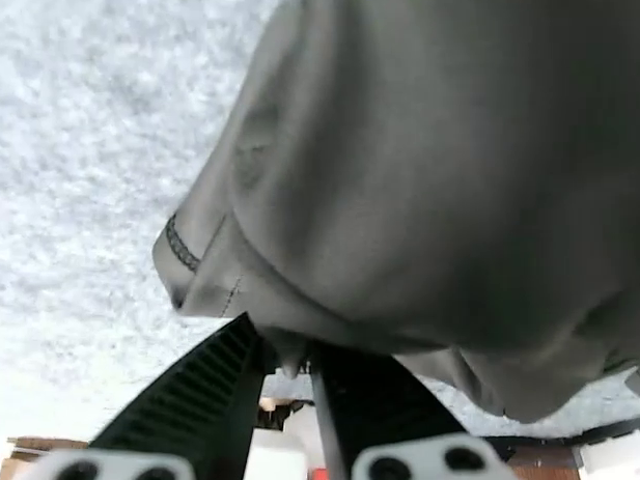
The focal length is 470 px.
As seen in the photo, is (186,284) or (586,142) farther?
(186,284)

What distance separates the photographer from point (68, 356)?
0.206 metres

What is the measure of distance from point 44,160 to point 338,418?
99 millimetres

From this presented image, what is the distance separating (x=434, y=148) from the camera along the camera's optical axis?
9.9 cm

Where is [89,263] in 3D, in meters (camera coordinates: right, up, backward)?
(-0.077, -0.008, -0.156)

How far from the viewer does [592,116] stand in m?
0.097

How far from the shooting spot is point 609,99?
9.5 cm

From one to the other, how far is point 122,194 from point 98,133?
21 millimetres

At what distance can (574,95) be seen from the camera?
94 mm

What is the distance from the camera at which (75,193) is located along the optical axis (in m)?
0.131

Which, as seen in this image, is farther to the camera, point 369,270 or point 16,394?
point 16,394

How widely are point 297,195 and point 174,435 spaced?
0.178 ft

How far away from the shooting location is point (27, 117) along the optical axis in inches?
4.41

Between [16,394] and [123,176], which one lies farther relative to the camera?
[16,394]

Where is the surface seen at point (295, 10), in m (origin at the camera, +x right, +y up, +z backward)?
(-0.005, 0.043, -0.088)

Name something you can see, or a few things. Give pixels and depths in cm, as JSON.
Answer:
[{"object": "olive cloth", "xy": [404, 179], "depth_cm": 10.3}]

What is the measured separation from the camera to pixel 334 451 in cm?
8.7
